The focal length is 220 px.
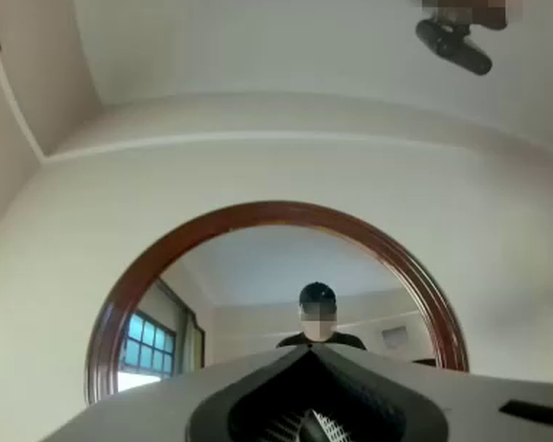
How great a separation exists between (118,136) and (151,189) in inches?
19.69

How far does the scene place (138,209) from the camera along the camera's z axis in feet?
2.043

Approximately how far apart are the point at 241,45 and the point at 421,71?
2.535ft

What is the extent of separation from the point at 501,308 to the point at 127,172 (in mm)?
1287

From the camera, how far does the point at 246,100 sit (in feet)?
3.077

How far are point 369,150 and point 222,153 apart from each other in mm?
532

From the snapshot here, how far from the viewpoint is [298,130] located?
0.772 meters

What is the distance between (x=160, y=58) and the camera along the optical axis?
0.840m

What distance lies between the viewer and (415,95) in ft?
2.619

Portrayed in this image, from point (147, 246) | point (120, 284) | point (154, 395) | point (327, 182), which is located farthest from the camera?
point (327, 182)

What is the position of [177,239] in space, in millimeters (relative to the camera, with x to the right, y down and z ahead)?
(-248, 45, 532)

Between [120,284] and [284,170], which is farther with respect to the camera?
[284,170]

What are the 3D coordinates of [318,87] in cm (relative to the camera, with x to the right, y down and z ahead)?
(17.2, -59.5, 87.0)

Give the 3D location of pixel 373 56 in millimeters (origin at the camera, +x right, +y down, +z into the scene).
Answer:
(379, -695, 733)

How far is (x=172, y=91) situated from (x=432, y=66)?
1.194 m

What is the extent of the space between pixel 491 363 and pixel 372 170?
2.177 feet

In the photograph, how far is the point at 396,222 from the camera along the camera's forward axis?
55.5 centimetres

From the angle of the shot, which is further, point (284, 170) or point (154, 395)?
point (284, 170)

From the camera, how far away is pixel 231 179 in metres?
0.669

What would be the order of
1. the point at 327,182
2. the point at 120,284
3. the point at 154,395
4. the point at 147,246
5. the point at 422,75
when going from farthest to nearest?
the point at 422,75 → the point at 327,182 → the point at 147,246 → the point at 120,284 → the point at 154,395

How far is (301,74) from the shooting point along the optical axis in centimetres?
84.1

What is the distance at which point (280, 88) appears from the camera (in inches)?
35.45

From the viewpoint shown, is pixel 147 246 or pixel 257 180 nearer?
pixel 147 246
